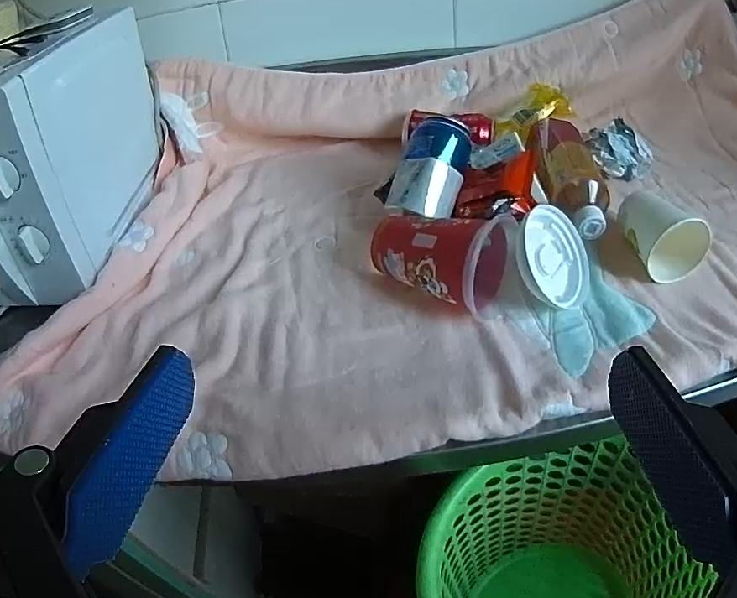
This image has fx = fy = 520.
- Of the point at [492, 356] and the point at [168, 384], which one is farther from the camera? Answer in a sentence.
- Between the point at [168, 384] and the point at [492, 356], the more distant from the lens is the point at [492, 356].
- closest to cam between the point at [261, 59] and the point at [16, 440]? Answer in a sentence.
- Between the point at [261, 59] and the point at [16, 440], the one that comes first in depth is the point at [16, 440].
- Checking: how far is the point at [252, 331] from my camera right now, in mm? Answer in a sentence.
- The image puts the point at [252, 331] at a depth of 444 millimetres.
